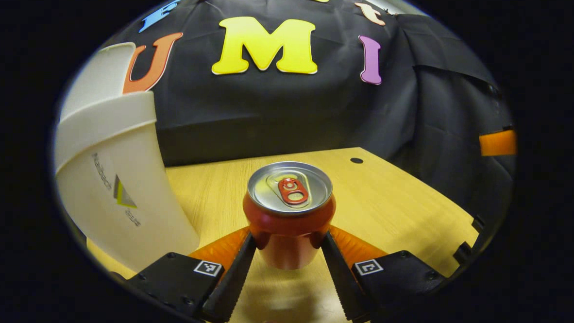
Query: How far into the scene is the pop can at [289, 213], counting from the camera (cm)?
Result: I'd estimate 8.1 centimetres.
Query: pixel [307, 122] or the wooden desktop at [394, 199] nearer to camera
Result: That would be the wooden desktop at [394, 199].
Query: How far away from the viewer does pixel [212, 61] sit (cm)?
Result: Close to 34.6 centimetres.
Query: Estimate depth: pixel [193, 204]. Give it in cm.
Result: It's roughly 33.2 centimetres from the lens.
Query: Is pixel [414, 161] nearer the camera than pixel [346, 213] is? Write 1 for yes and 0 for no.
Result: 0
